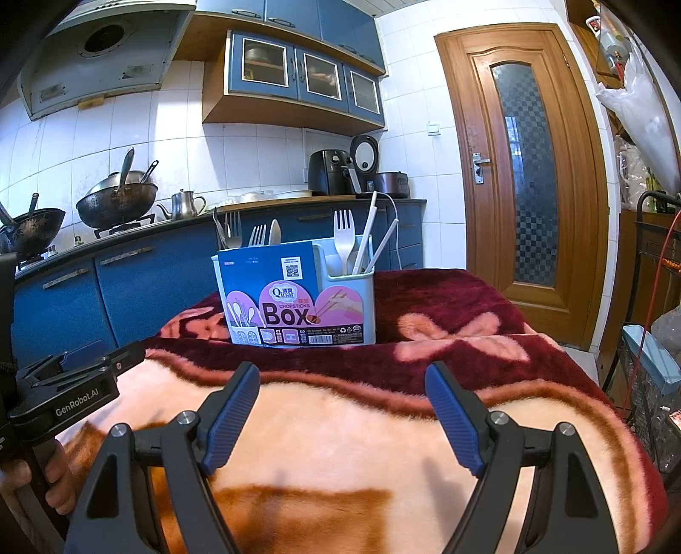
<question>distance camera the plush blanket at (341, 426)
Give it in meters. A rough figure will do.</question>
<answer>0.17 m.</answer>
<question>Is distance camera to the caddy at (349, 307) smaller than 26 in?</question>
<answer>Yes.</answer>
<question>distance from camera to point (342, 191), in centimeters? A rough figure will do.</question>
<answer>124 cm.</answer>
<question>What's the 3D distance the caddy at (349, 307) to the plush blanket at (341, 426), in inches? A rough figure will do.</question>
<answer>5 in.</answer>
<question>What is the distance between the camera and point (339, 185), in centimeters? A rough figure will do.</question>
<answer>123 cm.</answer>
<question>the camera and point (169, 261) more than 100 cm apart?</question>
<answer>No.</answer>
